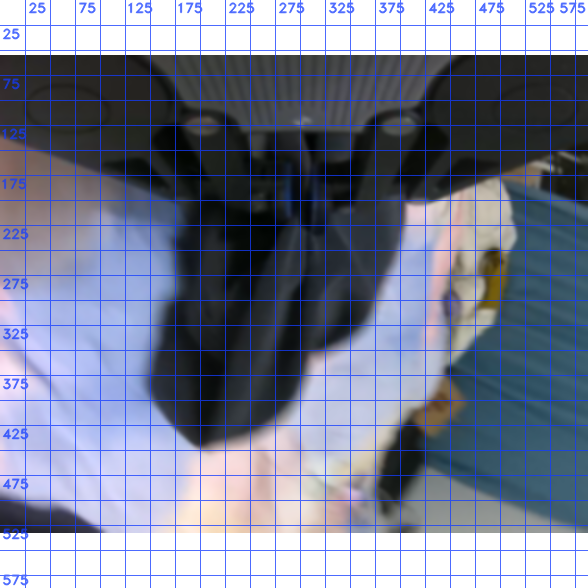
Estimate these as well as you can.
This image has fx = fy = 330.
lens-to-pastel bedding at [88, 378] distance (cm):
19
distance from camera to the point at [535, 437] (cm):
142
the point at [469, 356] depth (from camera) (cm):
170
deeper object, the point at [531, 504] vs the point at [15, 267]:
point at [531, 504]
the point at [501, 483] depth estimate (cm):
153
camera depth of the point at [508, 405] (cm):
154
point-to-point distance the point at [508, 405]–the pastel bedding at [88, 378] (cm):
201
